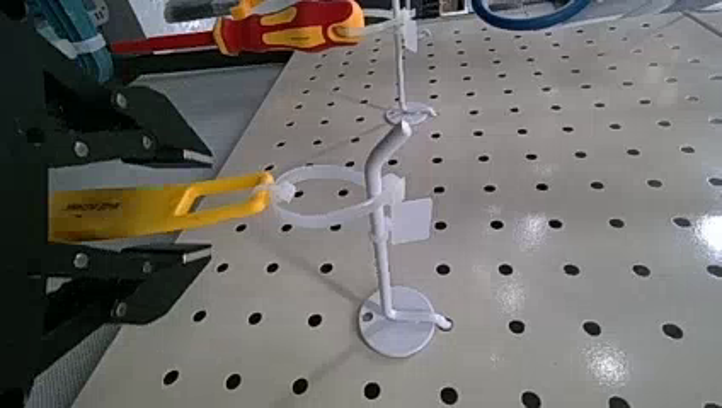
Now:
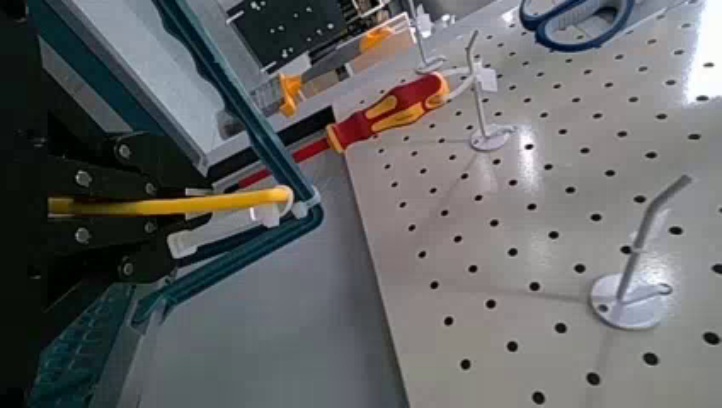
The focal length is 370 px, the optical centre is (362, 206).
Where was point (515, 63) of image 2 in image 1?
[487, 58]
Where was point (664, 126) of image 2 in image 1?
[579, 168]
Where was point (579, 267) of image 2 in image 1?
hidden
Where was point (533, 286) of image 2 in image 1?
[325, 267]
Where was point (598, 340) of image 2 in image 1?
[338, 350]
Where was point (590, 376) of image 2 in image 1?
[299, 381]
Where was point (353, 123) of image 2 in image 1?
[245, 24]
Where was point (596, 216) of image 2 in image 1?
[441, 224]
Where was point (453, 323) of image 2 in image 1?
[226, 271]
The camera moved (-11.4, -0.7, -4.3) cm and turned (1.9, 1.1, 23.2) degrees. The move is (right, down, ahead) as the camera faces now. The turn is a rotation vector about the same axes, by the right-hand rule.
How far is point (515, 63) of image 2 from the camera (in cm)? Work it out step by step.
Match in image 1: (487, 58)
Lens distortion: small
Corrected for the turn = (487, 58) rotated by (-1.9, -1.1, -23.2) degrees = (413, 37)
Parallax in x = 413 - 515 = -102 px
Pixels from centre = 413 - 362 = 51 px
Depth = (focal length * move right - pixels from centre * move ahead) / parallax = (370 * (-11.4) - 51 * (-4.3)) / (-102) = (-4218 - (-219.3)) / (-102) = -3998.7 / (-102) = 39.2 cm
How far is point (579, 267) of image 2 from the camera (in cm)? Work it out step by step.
Match in image 1: hidden, so can't triangulate
Estimated depth ~ 22.5 cm
